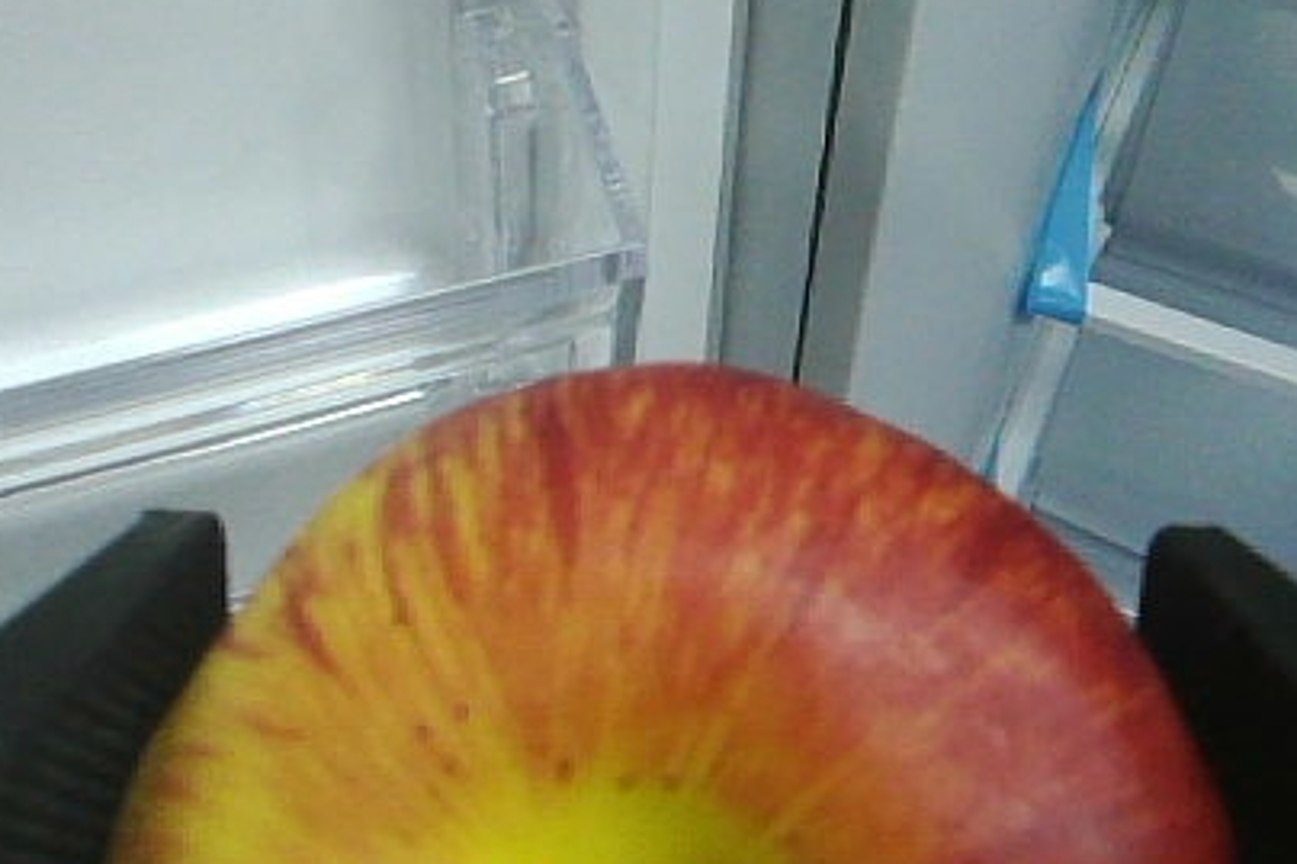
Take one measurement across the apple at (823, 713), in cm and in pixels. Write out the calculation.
Physical size ~ 5.9 cm
Opposite edges: (174, 713), (1176, 713)
Size in the image = 1176 - 174 = 1002 px
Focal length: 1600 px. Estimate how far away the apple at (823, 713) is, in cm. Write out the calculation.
Distance = focal length * physical size / size in the image = 1600 * 5.9 / 1002 = 9.4 cm
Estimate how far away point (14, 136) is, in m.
0.260
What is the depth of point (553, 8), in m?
0.249
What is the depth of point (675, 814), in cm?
8.8
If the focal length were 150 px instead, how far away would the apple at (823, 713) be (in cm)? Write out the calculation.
Distance = focal length * physical size / size in the image = 150 * 5.9 / 1002 = 0.9 cm
